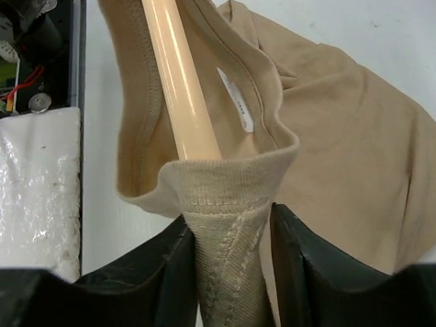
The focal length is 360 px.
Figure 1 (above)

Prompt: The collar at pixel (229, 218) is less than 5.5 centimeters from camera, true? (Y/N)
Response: N

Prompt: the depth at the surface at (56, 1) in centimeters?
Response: 55.4 centimeters from the camera.

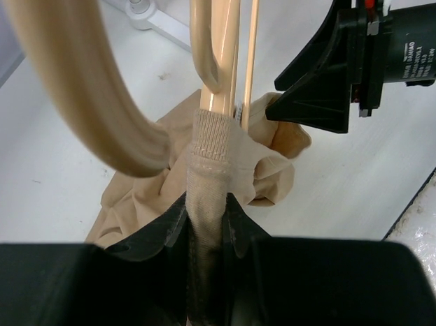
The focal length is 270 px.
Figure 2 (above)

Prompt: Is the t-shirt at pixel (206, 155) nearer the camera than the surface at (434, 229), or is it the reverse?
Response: The t-shirt at pixel (206, 155), by the look of it.

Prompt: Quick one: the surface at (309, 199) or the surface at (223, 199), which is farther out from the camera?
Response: It would be the surface at (309, 199).

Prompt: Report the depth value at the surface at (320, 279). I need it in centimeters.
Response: Its depth is about 3.1 centimeters.

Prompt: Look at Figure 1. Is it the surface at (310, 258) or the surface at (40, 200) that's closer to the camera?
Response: It's the surface at (310, 258).

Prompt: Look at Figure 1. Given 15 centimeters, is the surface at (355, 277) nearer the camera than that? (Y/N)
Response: Y

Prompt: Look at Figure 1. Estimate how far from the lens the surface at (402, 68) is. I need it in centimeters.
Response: Around 46.8 centimeters.

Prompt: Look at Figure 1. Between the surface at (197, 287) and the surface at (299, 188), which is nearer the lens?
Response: The surface at (197, 287) is closest.

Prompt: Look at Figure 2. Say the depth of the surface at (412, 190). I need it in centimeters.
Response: I'd say 40.2 centimeters.

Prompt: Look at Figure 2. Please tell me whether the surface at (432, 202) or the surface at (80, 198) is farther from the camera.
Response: the surface at (80, 198)

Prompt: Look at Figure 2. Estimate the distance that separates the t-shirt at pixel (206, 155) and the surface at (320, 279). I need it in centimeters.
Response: It's about 8.0 centimeters.

